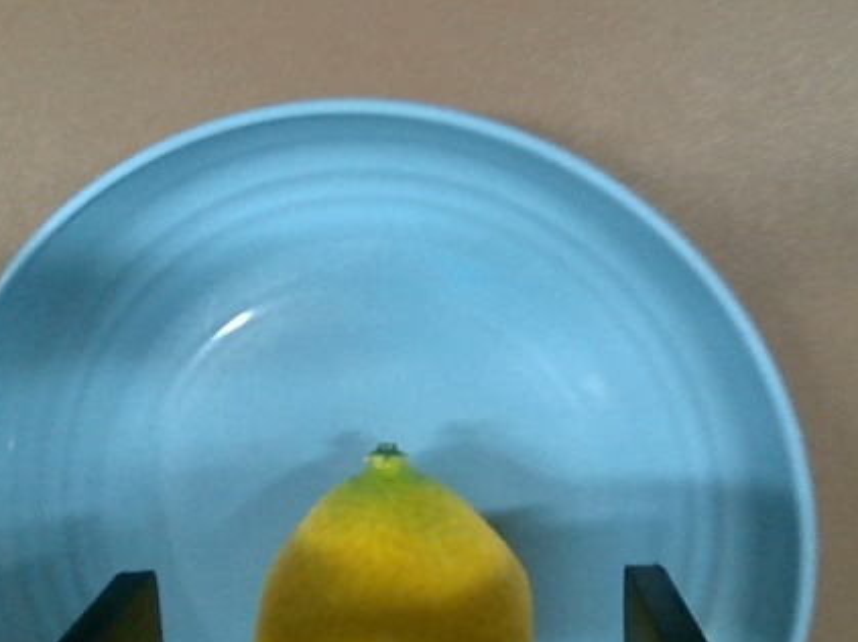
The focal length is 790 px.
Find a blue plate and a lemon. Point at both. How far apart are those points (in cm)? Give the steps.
Blue plate: at (308, 283), depth ≈ 18.6 cm
Lemon: at (393, 628), depth ≈ 14.1 cm
Gap across the image ≈ 6.7 cm
Depth gap = 18.6 − 14.1 = 4.5 cm
Distance = √(gap across the image² + depth gap²) = √(6.7² + 4.5²) = 8.1 cm
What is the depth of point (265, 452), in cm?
19.3
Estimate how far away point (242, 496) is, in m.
0.195
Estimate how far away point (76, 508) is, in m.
0.193
